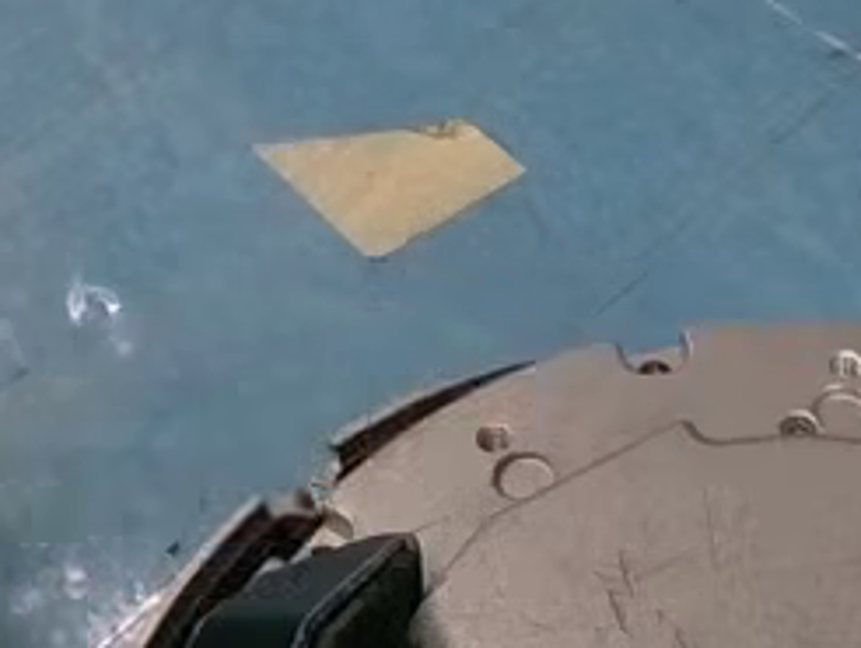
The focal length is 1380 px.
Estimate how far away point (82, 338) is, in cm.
17.5
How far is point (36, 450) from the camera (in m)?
0.167
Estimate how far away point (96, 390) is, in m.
0.171
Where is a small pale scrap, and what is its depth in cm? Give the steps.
Pixel: (386, 187)
Endpoints: (309, 202), (520, 175)
Size in pixels = sqrt((520 - 309)**2 + (202 - 175)**2) = 213 px
Real size ~ 2.8 cm
Distance from the camera = focal length * real size / size in pixels = 1380 * 2.8 / 213 = 18.1 cm
